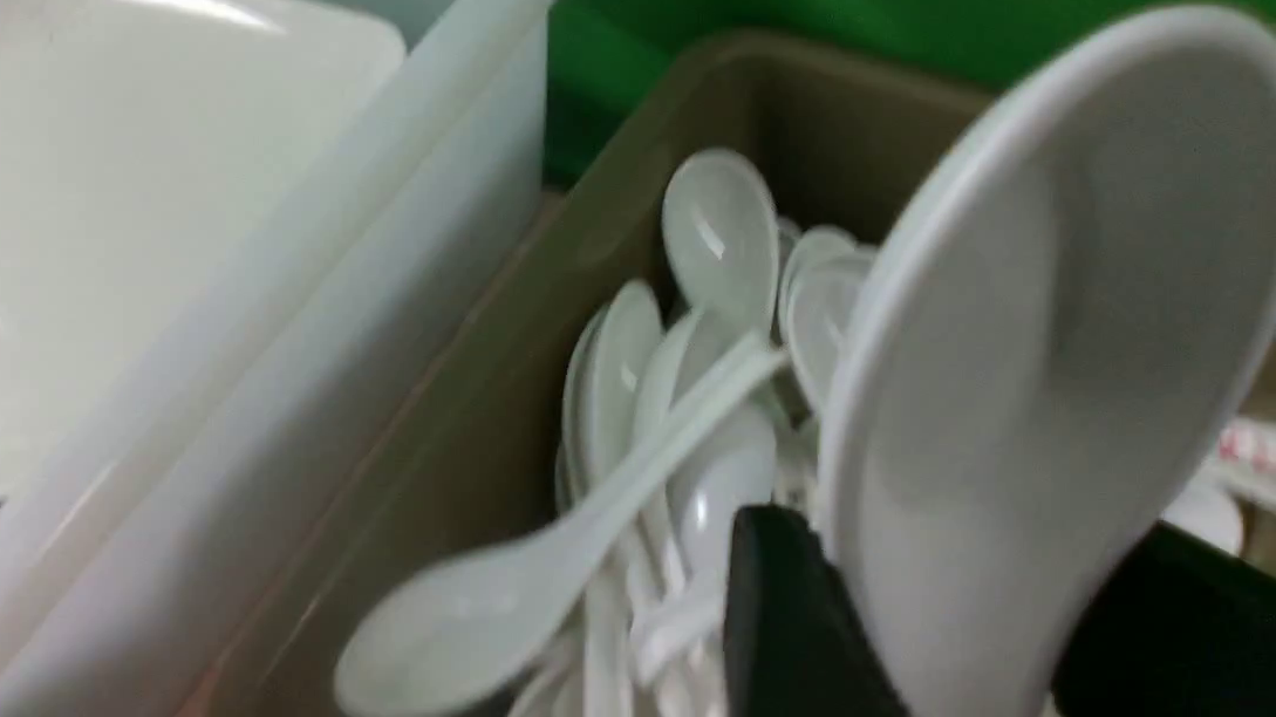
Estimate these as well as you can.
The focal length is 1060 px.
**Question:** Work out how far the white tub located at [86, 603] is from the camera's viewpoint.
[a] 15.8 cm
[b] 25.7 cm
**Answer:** [b]

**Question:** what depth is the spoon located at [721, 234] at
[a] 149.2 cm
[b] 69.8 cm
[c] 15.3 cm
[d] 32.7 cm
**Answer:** [d]

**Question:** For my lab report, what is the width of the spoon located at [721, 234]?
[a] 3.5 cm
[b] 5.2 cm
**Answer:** [a]

